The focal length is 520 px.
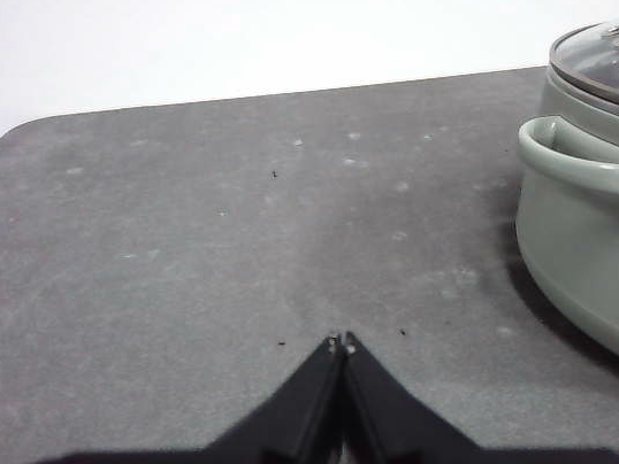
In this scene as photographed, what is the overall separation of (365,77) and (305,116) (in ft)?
0.521

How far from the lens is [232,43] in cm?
72.2

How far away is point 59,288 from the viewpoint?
0.379 meters

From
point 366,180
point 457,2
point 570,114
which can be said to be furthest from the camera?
point 457,2

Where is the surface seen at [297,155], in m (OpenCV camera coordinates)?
(-0.012, -0.080, 0.552)

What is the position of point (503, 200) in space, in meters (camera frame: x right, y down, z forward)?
(0.162, -0.027, 0.428)

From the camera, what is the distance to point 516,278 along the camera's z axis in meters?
0.339

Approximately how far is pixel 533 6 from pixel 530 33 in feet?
0.123

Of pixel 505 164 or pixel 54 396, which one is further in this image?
pixel 505 164

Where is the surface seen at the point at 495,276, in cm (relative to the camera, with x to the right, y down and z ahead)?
(12.5, 3.0, 34.3)

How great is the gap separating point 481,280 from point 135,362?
22.1cm

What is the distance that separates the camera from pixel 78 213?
1.577ft

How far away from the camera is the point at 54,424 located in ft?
0.898

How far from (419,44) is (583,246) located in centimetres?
57.0

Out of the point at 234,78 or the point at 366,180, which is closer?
the point at 366,180

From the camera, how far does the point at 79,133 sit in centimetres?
67.5

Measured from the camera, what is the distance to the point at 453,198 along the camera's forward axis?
0.440 m

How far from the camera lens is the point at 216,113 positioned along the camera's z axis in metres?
0.703

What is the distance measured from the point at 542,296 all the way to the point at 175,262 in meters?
0.257

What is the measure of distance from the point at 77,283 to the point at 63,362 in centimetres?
8.4

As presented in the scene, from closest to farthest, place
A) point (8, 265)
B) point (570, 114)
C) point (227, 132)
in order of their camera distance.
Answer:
1. point (570, 114)
2. point (8, 265)
3. point (227, 132)

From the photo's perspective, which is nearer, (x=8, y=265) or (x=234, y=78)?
(x=8, y=265)

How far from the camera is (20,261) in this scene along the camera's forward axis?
16.43 inches
